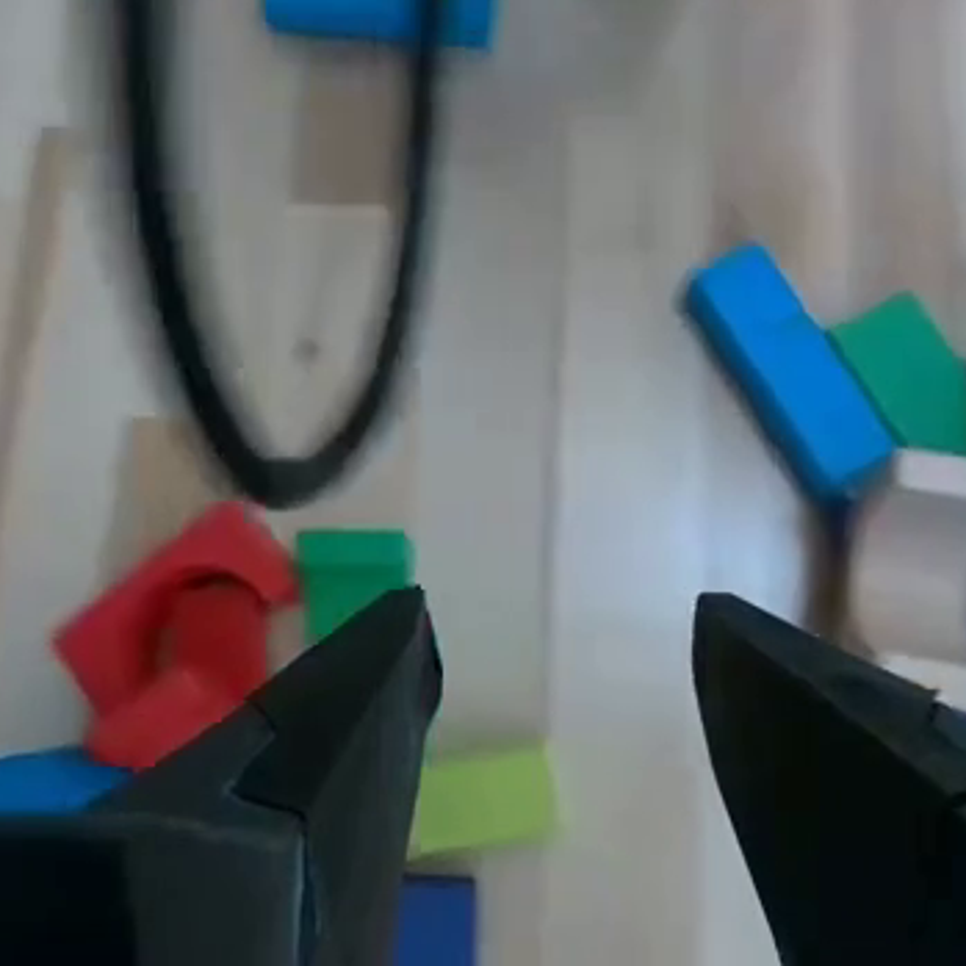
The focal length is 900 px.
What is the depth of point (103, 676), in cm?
23.0
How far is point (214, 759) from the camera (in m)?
0.064
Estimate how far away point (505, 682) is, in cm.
25.5
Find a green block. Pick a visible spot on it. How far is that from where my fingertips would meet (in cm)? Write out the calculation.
Where the fingertips would meet: at (568, 625), depth: about 10.9 cm
Green block: at (903, 361), depth: about 25.6 cm
Ahead = object depth - fingertip depth = 25.6 - 10.9 = 14.7 cm
Right of the fingertips: about 11.1 cm
Down from the fingertips: about -5.1 cm
Straight-line distance = sqrt(ahead^2 + right^2 + down^2) = sqrt(14.7^2 + 11.1^2 + (-5.1)^2) = 19.1 cm
